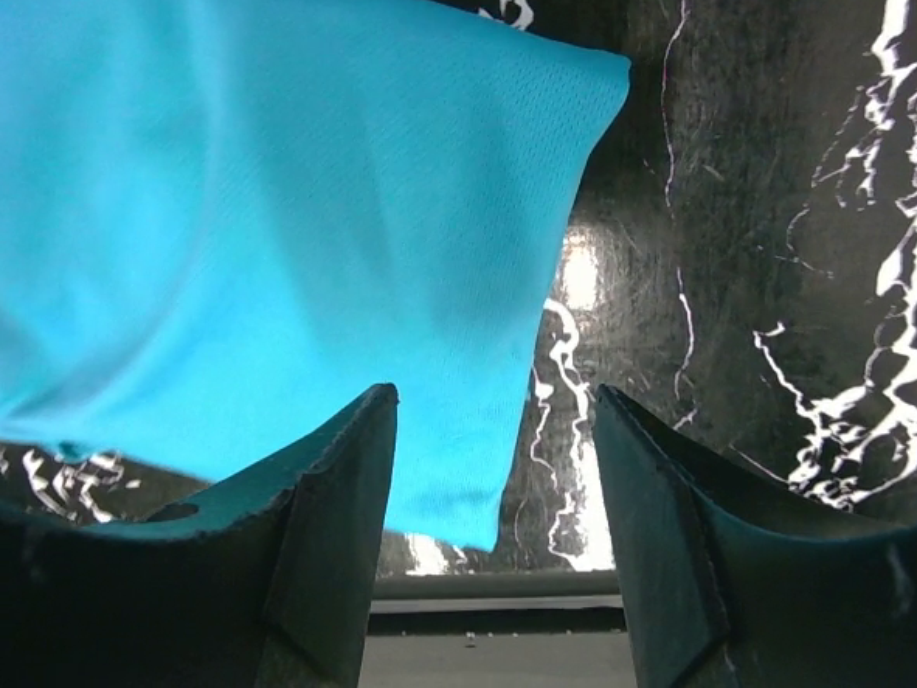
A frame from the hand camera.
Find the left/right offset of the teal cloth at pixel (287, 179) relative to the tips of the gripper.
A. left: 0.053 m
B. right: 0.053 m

A

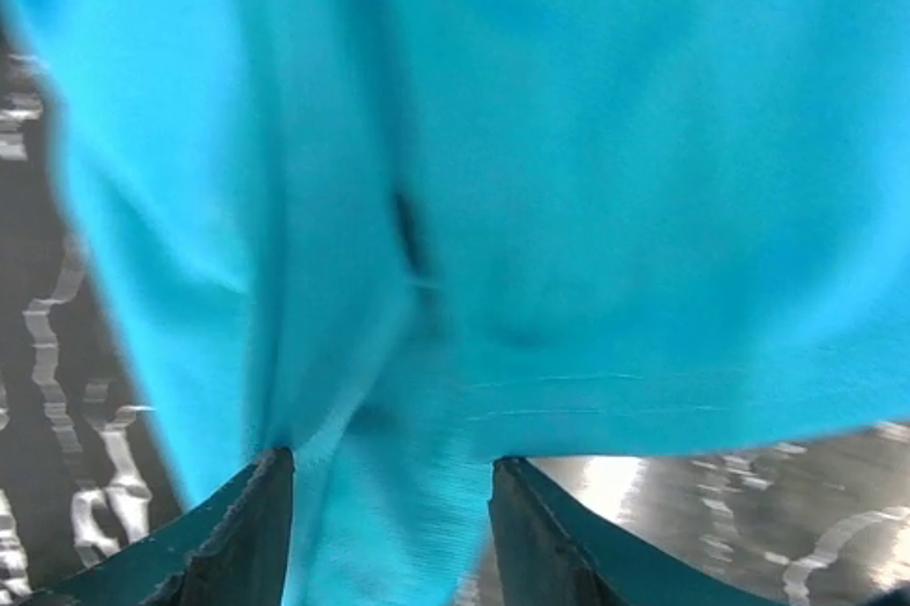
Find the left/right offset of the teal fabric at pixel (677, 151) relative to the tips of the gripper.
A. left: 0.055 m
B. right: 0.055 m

B

